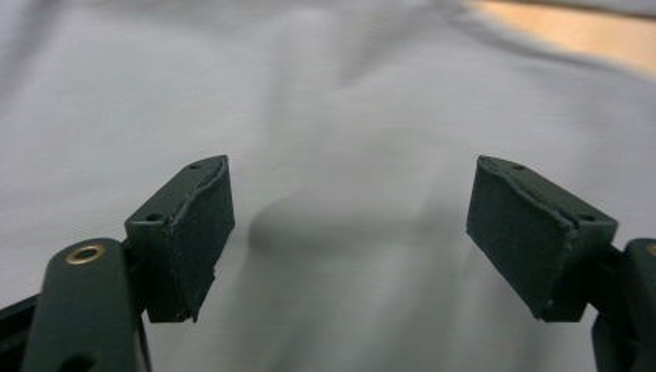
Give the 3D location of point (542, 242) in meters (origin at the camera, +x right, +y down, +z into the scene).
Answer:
(0.050, 0.013, 0.079)

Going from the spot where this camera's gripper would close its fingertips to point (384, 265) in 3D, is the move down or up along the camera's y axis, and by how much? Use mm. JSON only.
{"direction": "down", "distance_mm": 40}

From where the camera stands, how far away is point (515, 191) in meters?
0.087

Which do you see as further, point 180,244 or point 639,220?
point 639,220

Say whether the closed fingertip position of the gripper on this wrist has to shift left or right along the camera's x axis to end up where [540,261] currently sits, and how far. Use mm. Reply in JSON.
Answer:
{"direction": "right", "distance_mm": 46}

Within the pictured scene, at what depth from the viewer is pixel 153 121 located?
167 millimetres

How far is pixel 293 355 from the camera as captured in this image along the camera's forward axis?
137 mm

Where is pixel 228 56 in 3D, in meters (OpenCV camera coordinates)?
(-0.053, -0.069, 0.178)

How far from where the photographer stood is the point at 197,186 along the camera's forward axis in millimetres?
86

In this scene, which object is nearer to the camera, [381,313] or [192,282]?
[192,282]

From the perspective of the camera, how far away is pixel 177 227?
7.4 cm

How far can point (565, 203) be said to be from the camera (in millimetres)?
77

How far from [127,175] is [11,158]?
5.2 centimetres

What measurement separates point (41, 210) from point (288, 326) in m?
0.123

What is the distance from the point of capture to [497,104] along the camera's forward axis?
0.176 metres

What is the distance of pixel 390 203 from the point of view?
15.5 cm

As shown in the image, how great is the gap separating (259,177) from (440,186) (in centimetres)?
8.7

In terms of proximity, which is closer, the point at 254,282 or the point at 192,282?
the point at 192,282

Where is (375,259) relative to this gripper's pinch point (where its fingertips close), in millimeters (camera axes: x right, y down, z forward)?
(16, 37, 41)

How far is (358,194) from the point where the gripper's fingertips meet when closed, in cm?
5.0

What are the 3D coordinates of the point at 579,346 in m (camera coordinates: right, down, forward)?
(0.093, 0.059, 0.123)

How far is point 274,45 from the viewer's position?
17.9 cm

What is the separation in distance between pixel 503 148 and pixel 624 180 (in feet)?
0.187

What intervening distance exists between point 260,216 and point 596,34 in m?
0.204

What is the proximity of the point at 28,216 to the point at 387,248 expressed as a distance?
0.161m
